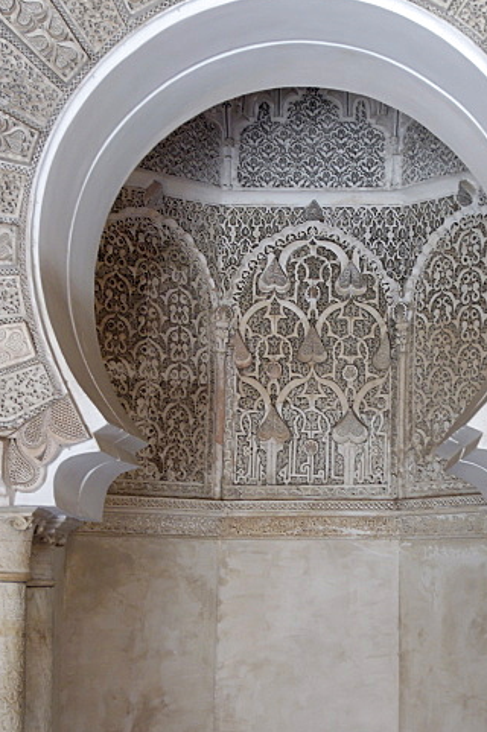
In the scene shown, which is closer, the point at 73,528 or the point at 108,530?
the point at 73,528

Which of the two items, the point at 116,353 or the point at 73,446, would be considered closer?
the point at 73,446

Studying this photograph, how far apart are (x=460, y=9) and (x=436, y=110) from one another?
521mm

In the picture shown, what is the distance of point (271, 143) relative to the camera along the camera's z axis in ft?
22.0

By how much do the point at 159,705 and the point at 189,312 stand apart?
6.10ft

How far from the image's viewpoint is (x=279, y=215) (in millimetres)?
6695

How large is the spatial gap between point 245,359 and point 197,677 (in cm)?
153

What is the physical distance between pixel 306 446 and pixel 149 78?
2590 millimetres

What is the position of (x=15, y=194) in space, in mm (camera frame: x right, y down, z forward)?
(-672, -505, 4102)

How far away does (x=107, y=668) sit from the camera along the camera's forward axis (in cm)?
607

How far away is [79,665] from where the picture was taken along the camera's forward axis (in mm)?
5992

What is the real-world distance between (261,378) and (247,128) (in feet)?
3.98

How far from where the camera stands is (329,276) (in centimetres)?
669

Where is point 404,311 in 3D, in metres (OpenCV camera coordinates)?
(0.78, -0.26, 6.63)

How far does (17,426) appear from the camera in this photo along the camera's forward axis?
3.99 metres

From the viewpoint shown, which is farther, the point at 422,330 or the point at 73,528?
the point at 422,330

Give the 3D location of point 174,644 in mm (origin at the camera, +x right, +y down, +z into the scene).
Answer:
(-325, 1302, 6294)

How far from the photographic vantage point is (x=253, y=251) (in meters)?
6.66

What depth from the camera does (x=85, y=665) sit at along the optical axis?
6014mm

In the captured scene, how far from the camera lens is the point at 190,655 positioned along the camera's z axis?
632cm

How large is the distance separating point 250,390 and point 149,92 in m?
2.36
